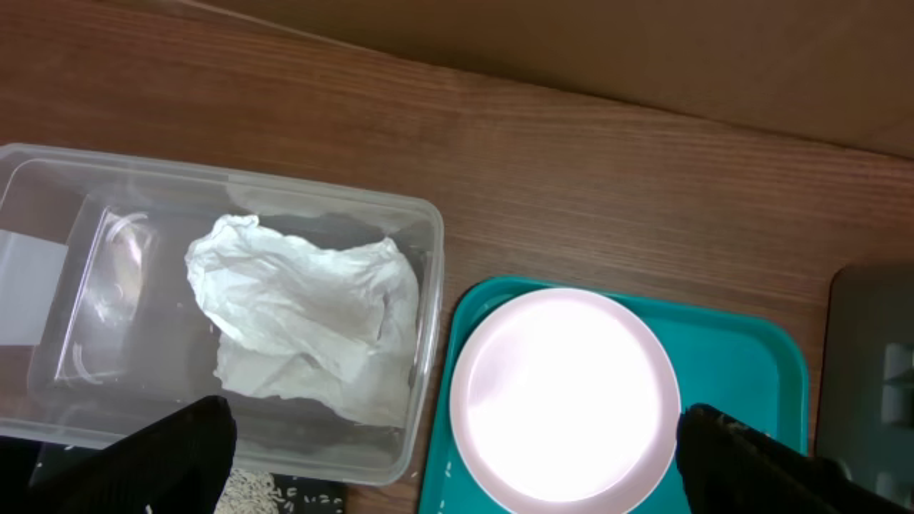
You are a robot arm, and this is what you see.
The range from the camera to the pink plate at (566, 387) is 395 mm.
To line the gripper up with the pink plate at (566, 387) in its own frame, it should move 92 mm right and 200 mm down.
